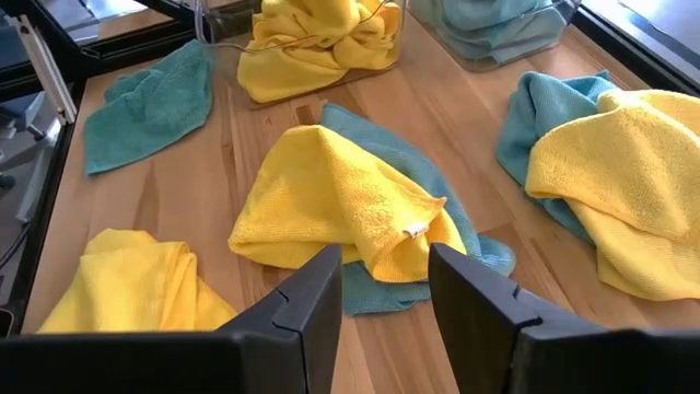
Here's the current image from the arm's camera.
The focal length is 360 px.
Q: I'd like to know the distance between the big yellow towel located at (336, 34) and the teal towel located at (156, 108). Round it.
A: 0.26 metres.
Q: Teleop here, how wide is the teal towel located at (156, 108) so I can set the jaws? Round it.
A: 0.19 metres.
Q: distance camera the yellow microfiber towel located at (329, 197)
Round it.
A: 0.32 metres.
Q: The teal towel located at (156, 108) is how far from the camera? Round it.
A: 0.47 metres.
